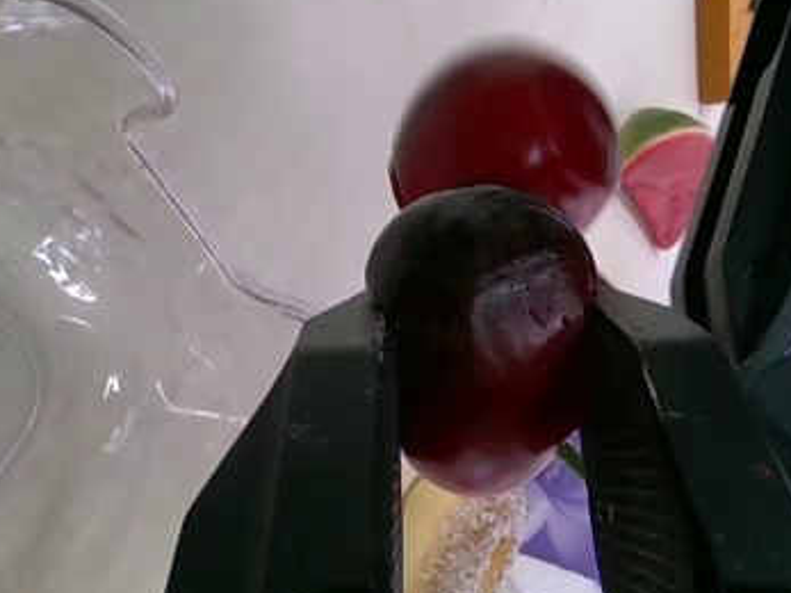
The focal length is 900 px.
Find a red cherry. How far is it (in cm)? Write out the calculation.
Position in the image: (509, 117)
Edge pixels: (405, 119), (615, 145)
Apparent size = √((615 − 405)² + (145 − 119)²) = 212 px
True size ≈ 3.0 cm
Distance from the camera = focal length × true size / apparent size = 900 × 3.0 / 212 = 12.7 cm
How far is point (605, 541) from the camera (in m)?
0.08
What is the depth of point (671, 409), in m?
0.07
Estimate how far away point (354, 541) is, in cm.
6.0
